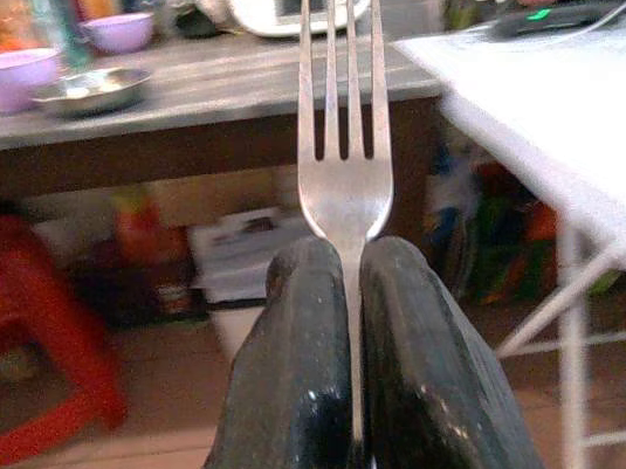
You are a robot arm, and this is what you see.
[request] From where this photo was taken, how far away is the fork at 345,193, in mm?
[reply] The fork at 345,193 sits about 114 millimetres away.
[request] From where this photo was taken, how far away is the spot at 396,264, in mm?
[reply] The spot at 396,264 sits about 81 millimetres away.
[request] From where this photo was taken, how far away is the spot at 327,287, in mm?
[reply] The spot at 327,287 sits about 76 millimetres away.
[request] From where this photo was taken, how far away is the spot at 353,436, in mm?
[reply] The spot at 353,436 sits about 71 millimetres away.
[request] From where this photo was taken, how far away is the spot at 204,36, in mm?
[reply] The spot at 204,36 sits about 1055 millimetres away.
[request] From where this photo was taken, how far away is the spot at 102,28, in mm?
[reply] The spot at 102,28 sits about 941 millimetres away.
